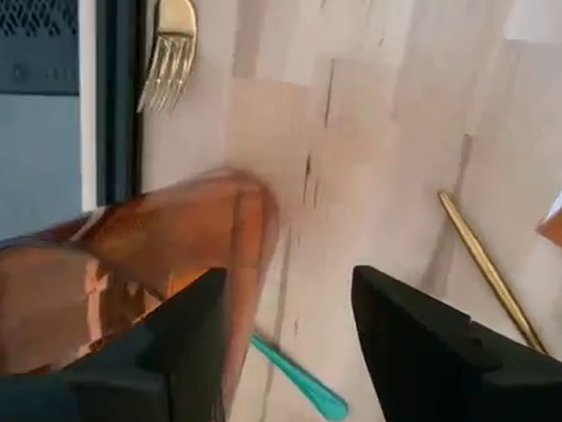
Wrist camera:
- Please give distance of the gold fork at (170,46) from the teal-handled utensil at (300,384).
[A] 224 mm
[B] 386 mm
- A
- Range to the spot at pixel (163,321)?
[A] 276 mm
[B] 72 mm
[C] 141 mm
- B
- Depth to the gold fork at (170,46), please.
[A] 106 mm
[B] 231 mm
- B
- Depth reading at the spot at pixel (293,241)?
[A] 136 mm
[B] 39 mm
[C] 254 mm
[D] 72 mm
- C
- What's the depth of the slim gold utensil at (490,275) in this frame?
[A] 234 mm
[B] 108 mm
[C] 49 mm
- A
